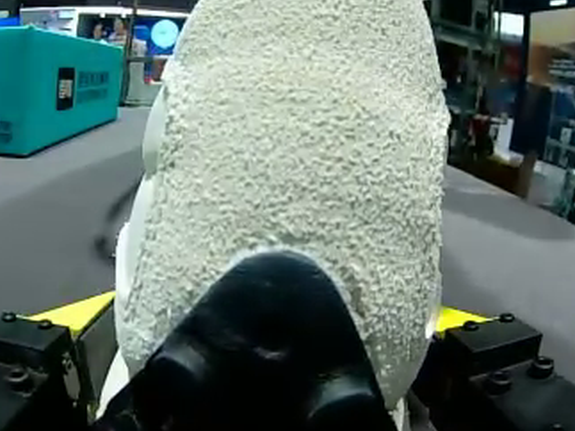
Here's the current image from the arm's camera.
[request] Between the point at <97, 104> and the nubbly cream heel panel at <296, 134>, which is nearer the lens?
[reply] nubbly cream heel panel at <296, 134>
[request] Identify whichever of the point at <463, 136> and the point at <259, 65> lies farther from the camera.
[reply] point at <463, 136>
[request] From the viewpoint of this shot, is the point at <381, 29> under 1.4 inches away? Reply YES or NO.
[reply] NO
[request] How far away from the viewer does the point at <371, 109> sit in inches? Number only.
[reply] 2.5
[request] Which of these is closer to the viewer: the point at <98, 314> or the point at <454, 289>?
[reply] point at <98, 314>
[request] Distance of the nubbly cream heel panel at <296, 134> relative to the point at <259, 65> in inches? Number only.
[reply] 0.6
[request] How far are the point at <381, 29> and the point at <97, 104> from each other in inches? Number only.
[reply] 22.9
